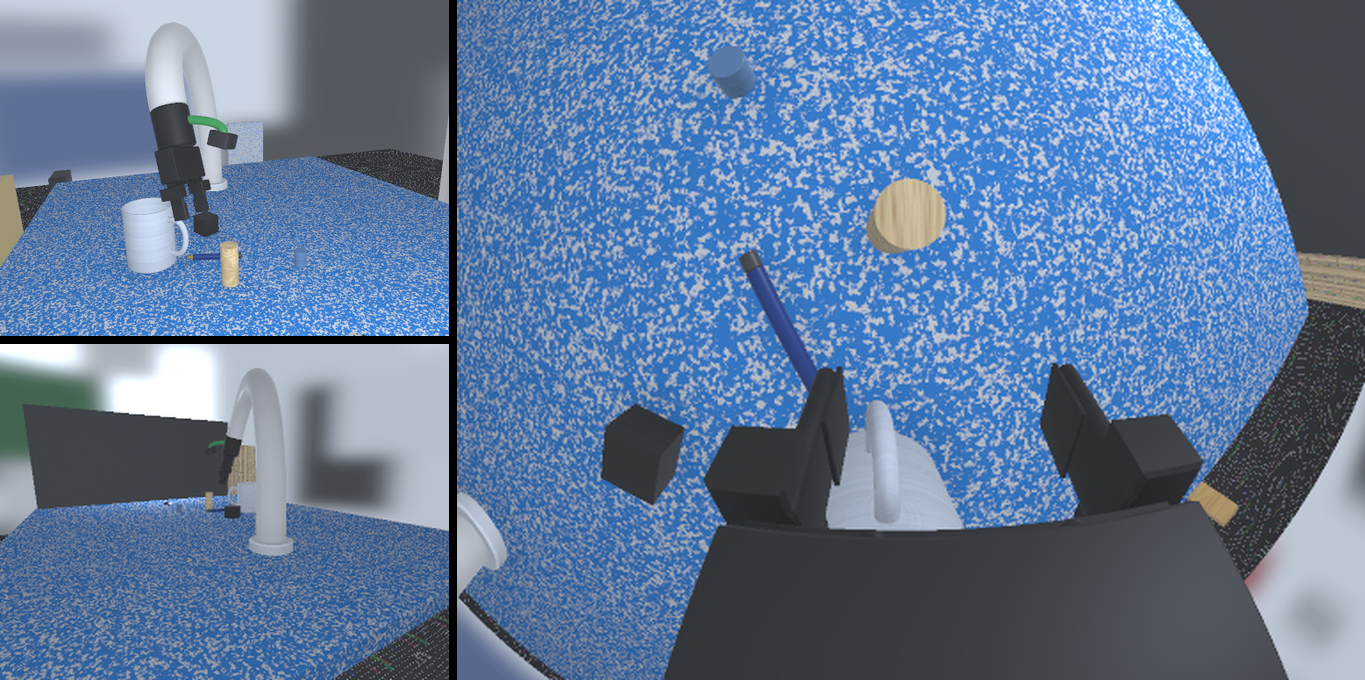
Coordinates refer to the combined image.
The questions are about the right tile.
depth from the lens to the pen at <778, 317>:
193 mm
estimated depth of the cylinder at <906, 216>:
141 mm
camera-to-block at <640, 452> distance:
166 mm
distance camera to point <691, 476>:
212 mm
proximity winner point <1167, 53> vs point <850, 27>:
point <850, 27>
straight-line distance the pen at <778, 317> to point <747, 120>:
115 mm
